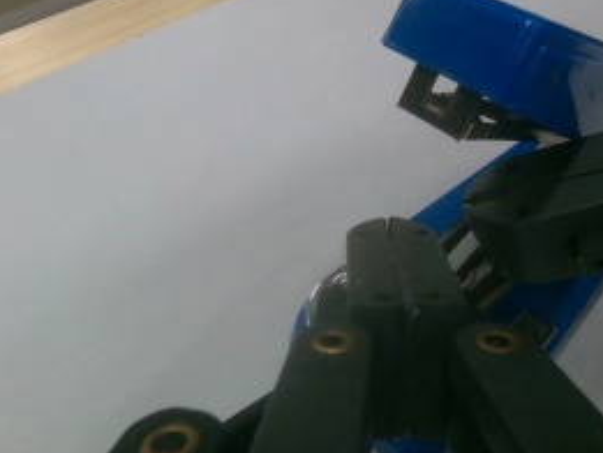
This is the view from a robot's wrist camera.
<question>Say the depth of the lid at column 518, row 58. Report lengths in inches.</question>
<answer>Roughly 3.2 in.</answer>
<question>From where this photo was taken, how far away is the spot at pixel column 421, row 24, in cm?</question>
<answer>Roughly 9.0 cm.</answer>
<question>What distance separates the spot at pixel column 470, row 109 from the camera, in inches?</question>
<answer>Roughly 3.8 in.</answer>
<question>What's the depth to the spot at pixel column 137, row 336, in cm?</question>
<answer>Roughly 14.7 cm.</answer>
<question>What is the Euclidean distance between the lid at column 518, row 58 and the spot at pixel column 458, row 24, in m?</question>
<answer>Roughly 0.012 m.</answer>
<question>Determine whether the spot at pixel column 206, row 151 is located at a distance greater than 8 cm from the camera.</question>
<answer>Yes.</answer>
